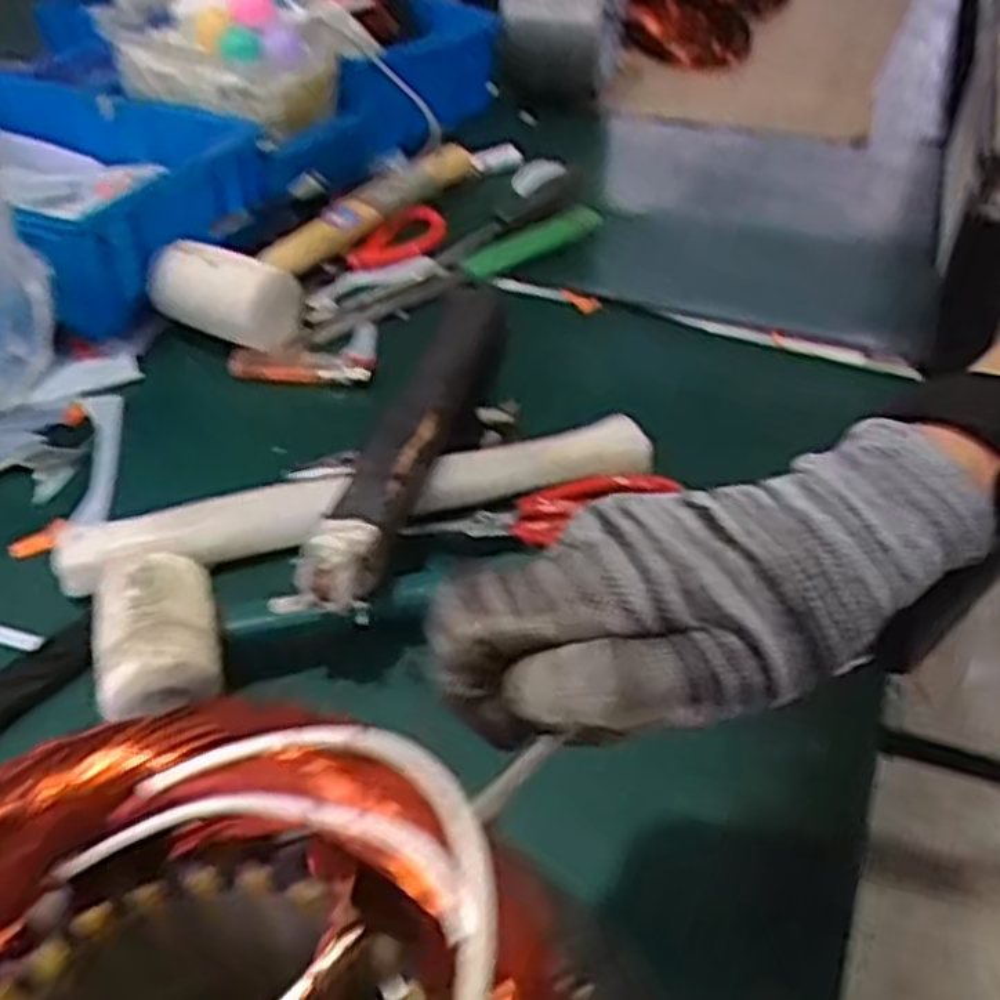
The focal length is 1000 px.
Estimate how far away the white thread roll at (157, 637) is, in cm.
42.3
